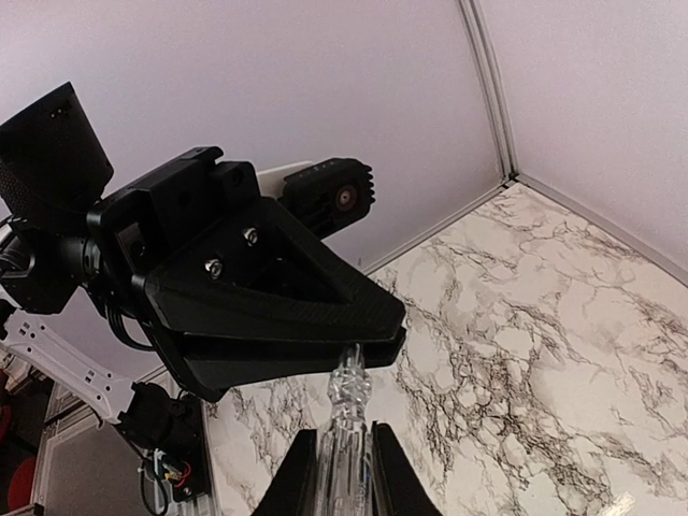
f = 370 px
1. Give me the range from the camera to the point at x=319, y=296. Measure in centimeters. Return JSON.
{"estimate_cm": 13.2}
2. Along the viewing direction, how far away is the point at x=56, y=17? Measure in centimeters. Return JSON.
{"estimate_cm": 35.3}
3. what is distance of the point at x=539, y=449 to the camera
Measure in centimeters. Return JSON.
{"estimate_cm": 32.1}
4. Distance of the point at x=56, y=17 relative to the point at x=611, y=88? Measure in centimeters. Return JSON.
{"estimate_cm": 79.0}
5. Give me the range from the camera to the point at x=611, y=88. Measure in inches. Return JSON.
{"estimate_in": 14.6}
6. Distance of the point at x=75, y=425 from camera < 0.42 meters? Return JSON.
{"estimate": false}
